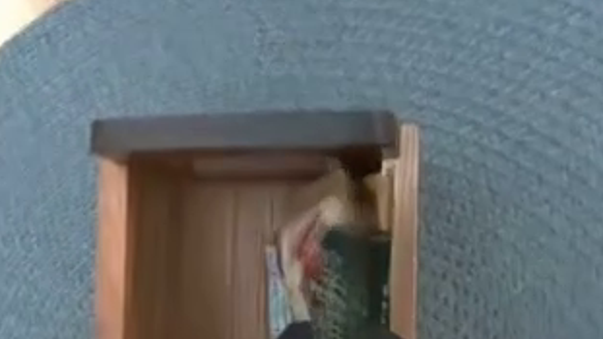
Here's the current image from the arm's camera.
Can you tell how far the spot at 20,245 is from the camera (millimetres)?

~212 millimetres

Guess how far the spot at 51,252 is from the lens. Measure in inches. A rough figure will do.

~8 inches

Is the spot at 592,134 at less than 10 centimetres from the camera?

no

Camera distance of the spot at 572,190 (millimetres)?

~184 millimetres

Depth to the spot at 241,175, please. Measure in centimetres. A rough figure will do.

~17 centimetres

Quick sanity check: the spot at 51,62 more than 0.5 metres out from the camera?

no

